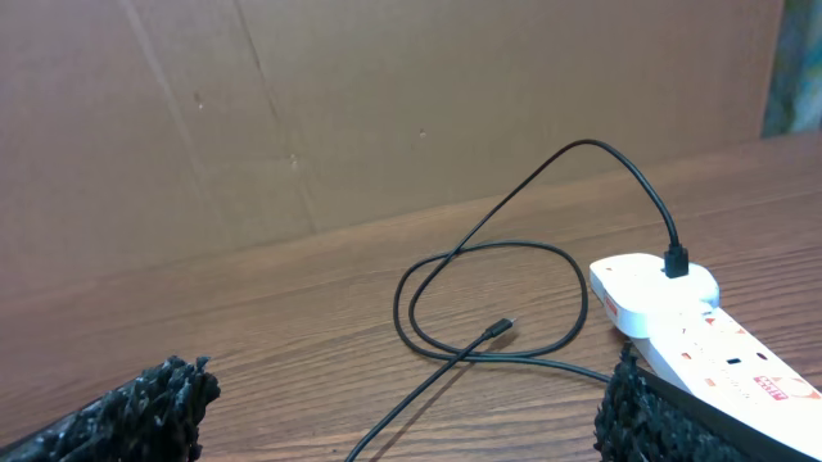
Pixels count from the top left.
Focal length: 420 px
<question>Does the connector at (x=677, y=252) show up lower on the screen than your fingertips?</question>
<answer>No.</answer>
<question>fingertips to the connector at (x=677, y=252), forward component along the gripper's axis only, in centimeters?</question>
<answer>Close to 17.9 centimeters.</answer>
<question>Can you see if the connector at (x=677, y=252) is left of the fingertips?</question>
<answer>No.</answer>
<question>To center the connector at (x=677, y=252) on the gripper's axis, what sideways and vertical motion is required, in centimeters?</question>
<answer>Move the gripper 18.2 centimeters right and 6.0 centimeters down.</answer>
